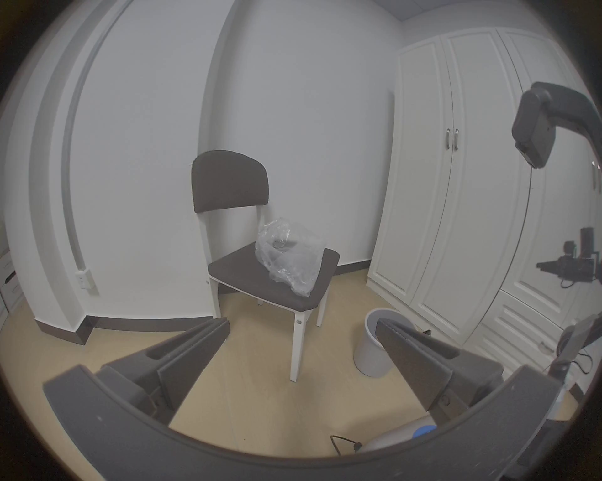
Q1. how far is it the spot at pixel (201, 254) to the spot at pixel (241, 361)
A) 49 cm
B) 91 cm
C) 169 cm
D) 26 cm
A1. A)

Q2. Length of the straight line joining the spot at pixel (241, 162) and the spot at pixel (241, 196)?
A) 8 cm
B) 13 cm
A2. B)

Q3. distance from camera to the spot at pixel (438, 185)?
A) 65 cm
B) 30 cm
A3. A)

